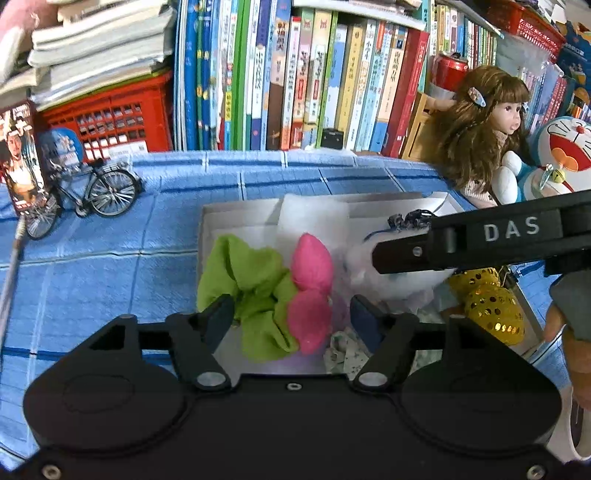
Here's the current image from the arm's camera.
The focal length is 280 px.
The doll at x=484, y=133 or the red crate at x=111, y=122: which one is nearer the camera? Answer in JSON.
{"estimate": "red crate"}
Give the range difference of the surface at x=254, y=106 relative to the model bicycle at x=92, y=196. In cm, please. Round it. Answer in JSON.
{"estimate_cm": 9}
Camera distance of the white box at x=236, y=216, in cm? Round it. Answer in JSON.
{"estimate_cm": 27}
